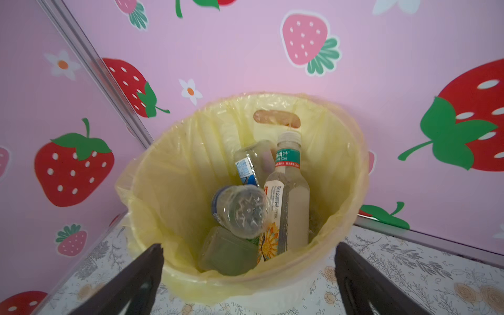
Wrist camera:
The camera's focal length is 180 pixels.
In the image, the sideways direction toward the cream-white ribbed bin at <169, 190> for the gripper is left.
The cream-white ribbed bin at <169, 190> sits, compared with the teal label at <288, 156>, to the left in the photo.
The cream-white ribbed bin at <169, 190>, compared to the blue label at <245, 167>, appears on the left side in the image.
